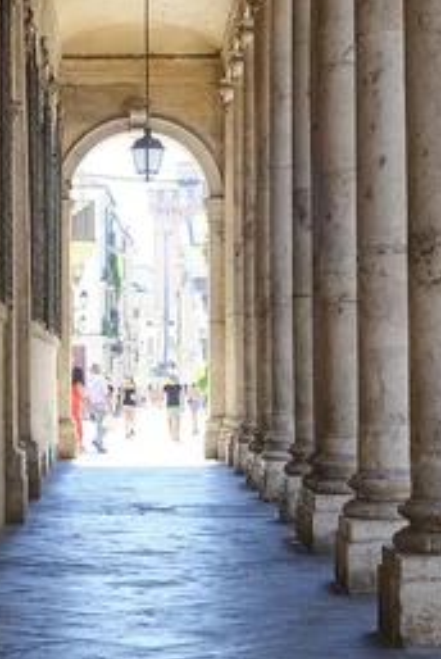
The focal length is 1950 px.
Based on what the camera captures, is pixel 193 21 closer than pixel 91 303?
Yes

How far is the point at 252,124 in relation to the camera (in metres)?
23.3

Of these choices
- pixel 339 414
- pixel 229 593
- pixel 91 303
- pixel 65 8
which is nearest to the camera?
pixel 229 593

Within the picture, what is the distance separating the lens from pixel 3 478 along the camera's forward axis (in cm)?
1587

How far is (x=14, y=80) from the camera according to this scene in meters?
17.5

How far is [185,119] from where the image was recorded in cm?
3154

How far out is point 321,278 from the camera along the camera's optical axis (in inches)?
525

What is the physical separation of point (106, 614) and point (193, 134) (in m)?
21.9

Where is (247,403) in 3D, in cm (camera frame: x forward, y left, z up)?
(2470, -34, -93)

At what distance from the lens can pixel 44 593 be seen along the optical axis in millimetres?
11159

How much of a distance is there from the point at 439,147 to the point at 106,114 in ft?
75.5

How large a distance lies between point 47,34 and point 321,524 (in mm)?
12891

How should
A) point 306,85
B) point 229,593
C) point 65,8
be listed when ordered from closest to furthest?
point 229,593 < point 306,85 < point 65,8

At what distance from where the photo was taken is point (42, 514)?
1738 centimetres

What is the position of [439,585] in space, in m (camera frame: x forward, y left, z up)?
(8.75, -0.97, -1.13)

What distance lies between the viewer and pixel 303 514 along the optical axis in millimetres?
13906

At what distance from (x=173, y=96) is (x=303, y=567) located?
1992 cm

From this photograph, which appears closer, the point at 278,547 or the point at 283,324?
the point at 278,547

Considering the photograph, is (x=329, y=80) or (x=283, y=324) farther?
(x=283, y=324)

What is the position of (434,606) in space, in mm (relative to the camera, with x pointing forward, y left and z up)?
(8757, -950, -1226)

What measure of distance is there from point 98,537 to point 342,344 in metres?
2.86

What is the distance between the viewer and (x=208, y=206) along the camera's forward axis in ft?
106

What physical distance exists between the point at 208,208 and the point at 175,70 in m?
2.40
